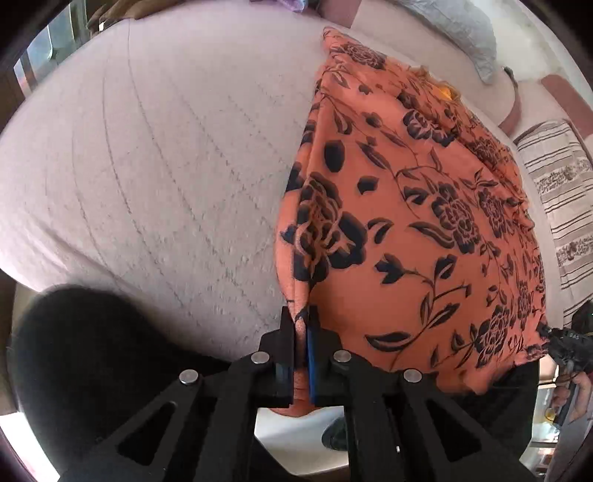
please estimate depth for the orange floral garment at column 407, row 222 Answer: 5.3 inches.
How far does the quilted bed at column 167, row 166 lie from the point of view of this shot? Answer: 4.2 inches.
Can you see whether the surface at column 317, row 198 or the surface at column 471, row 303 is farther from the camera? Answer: The surface at column 471, row 303.
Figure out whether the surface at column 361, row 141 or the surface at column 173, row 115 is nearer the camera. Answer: The surface at column 173, row 115.
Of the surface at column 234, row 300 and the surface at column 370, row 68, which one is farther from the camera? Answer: The surface at column 370, row 68.
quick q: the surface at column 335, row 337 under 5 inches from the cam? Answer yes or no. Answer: Yes.
